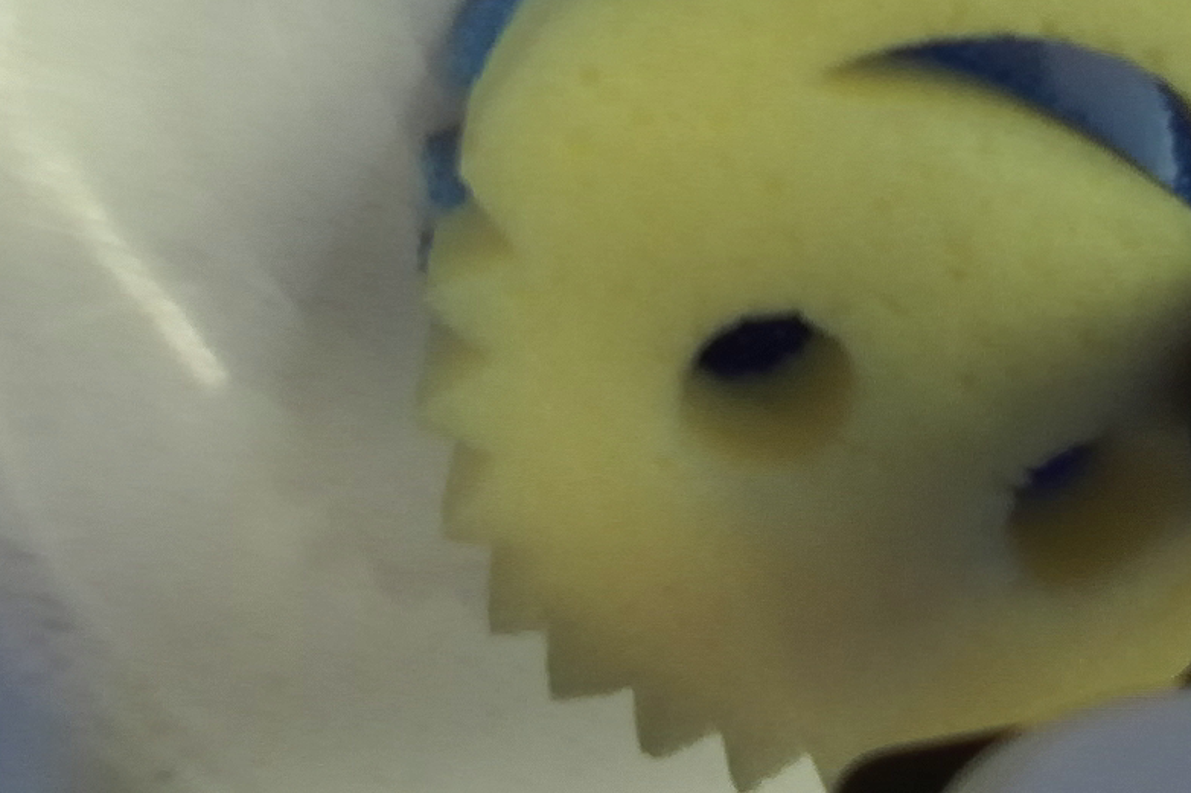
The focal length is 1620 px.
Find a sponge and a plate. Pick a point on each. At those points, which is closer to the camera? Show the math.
Sponge: at (955, 156), depth ≈ 13.8 cm
Plate: at (255, 703), depth ≈ 18.6 cm
Comparison: 13.8 < 18.6
Closer: sponge
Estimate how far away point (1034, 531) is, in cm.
16.1
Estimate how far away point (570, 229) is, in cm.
13.9
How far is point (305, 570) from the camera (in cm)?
18.1
